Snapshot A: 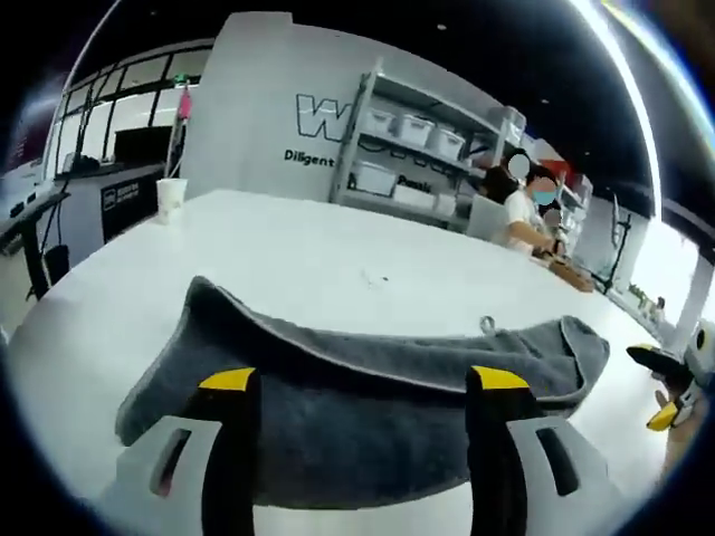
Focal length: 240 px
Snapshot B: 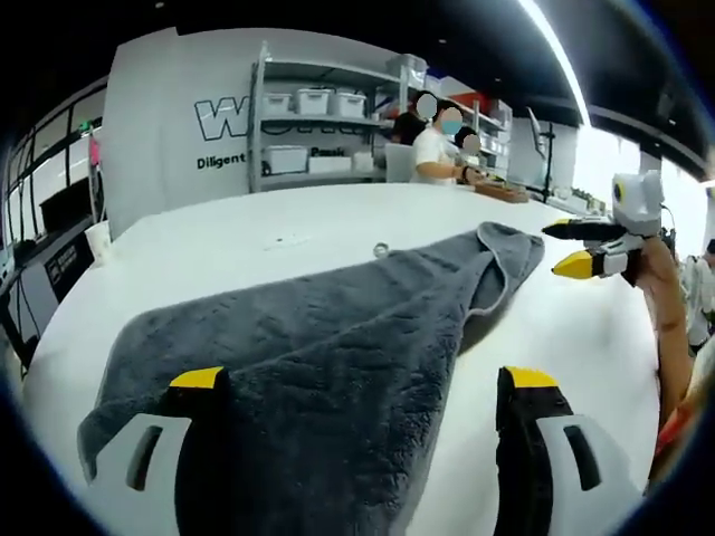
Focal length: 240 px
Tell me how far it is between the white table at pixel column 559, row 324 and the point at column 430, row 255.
The distance is about 210 mm.
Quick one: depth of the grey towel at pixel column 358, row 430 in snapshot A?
Looks like 125 mm.
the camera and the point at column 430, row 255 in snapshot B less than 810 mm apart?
Yes.
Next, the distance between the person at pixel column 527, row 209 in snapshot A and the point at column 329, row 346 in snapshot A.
1620 mm or so.
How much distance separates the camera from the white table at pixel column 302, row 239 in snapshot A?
I'd estimate 443 mm.
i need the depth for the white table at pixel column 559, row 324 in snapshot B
Its depth is about 205 mm.
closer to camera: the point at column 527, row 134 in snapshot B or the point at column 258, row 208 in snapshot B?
Closer: the point at column 258, row 208 in snapshot B
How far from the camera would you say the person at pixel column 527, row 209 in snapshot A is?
The camera is 1257 mm from the person at pixel column 527, row 209 in snapshot A.
